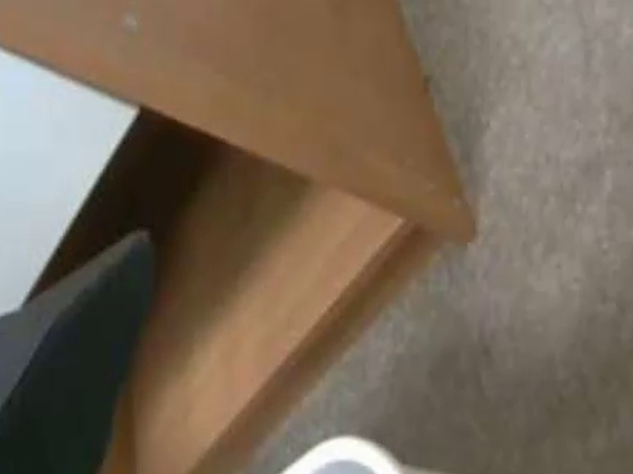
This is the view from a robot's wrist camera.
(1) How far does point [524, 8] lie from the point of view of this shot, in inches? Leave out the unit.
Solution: 22.3
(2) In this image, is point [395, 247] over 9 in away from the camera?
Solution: Yes.
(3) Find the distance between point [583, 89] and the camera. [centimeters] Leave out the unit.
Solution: 51.4
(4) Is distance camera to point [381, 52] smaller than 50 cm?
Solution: No.
